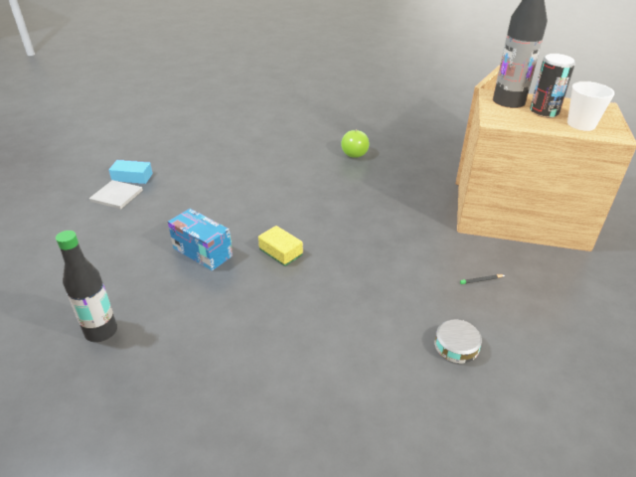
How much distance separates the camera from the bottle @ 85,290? 0.939 metres
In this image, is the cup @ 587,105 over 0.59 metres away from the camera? Yes
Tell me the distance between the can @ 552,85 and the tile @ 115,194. 1.076 metres
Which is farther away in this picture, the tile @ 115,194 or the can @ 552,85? The tile
